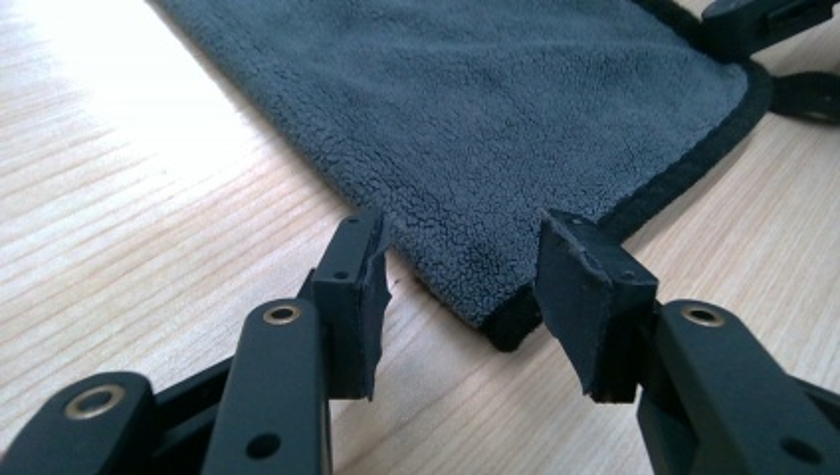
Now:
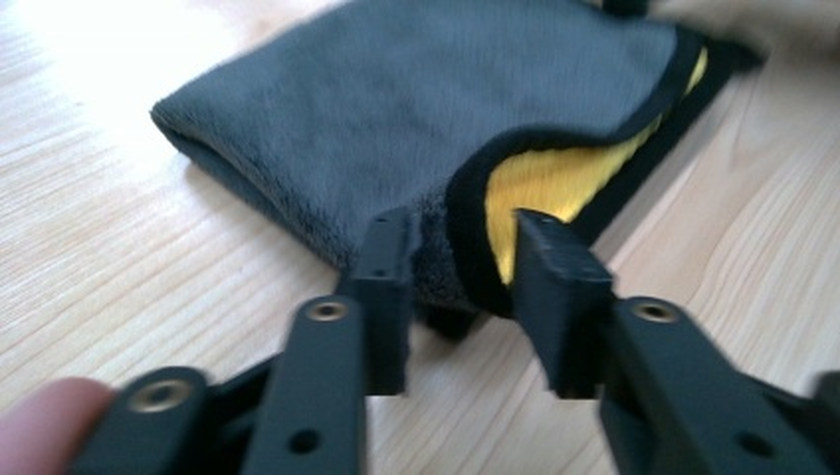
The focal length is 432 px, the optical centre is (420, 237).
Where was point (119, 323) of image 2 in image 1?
[24, 210]
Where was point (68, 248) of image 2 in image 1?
out of view
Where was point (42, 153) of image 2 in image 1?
out of view
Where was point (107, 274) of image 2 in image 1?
[18, 162]
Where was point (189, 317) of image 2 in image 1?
[102, 211]
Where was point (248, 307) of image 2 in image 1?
[166, 208]
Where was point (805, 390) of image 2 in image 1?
hidden
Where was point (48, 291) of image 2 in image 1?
out of view
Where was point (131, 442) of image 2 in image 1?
on the gripper
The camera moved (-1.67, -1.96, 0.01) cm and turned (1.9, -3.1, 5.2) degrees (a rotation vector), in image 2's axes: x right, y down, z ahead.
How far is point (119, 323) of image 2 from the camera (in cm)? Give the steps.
In image 1: (24, 210)
Lens distortion: small
Without the rotation = (24, 210) rotated by (-1.9, 3.1, -5.2) degrees = (65, 259)
Parallax in y = 259 - 323 = -64 px
Pixels from centre = 259 - 237 = 22 px
Depth = (focal length · move down - pixels from centre · move ahead) / parallax = (432 · (-1.96) - 22 · 0.01) / (-64) = (-846.72 - 0.22) / (-64) = -846.94 / (-64) = 13.2 cm
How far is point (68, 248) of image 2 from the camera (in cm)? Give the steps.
In image 1: out of view, so can't triangulate
Depth ≈ 14.5 cm
